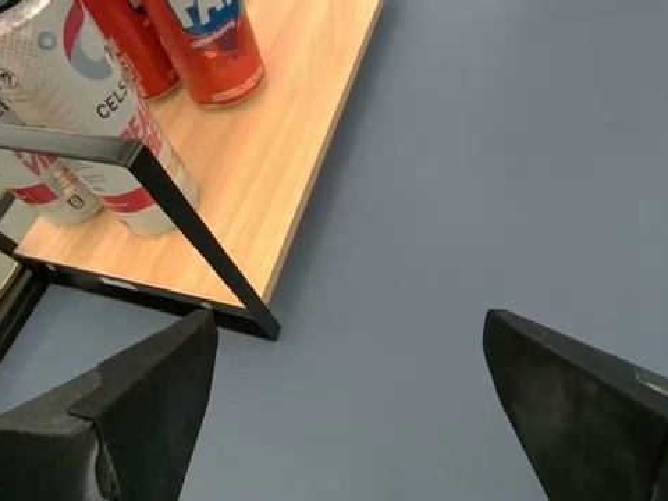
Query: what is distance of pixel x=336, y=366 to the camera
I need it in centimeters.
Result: About 27.7 cm
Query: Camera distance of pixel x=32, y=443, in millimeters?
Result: About 46 mm
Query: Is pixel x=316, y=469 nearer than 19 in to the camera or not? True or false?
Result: True
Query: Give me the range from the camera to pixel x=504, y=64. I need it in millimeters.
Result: About 405 mm
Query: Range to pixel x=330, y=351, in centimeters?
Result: About 28.3 cm
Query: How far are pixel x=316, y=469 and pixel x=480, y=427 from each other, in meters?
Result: About 0.092 m
